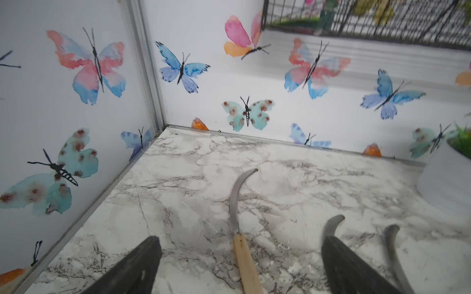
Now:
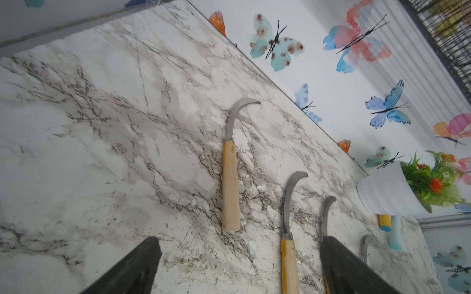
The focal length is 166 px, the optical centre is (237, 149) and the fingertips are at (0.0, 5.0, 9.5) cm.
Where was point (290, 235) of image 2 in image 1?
out of view
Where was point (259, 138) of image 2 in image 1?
[270, 208]
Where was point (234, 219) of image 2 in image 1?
out of view
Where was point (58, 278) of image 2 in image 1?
out of view
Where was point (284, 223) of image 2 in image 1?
out of view
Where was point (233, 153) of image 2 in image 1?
[243, 247]
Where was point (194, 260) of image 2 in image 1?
out of view
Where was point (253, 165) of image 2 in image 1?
[273, 245]
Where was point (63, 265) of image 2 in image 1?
out of view
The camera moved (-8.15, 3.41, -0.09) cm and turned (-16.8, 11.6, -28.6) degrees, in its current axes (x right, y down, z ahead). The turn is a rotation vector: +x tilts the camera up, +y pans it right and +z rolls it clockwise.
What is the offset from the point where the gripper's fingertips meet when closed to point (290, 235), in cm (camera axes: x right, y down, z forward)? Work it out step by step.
Same point in image 1: out of view, so can't triangulate
Depth ≈ 26.1 cm
Right of the camera ≈ 8.3 cm
Down from the camera ≈ 12.6 cm
From the fingertips = (right, down, depth) − fingertips = (8.3, 12.6, 26.1) − (0.0, 5.0, 9.5) = (8.3, 7.6, 16.6) cm
Would the fingertips close on that exact spot? no
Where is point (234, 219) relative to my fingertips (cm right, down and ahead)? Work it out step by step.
Same point in image 1: out of view, so can't triangulate
Depth ≈ 21.3 cm
Right of the camera ≈ -0.4 cm
Down from the camera ≈ 8.4 cm
From the fingertips = (right, down, depth) − fingertips = (-0.4, 8.4, 21.3) − (0.0, 5.0, 9.5) = (-0.4, 3.4, 11.8) cm
Would the fingertips close on that exact spot? no
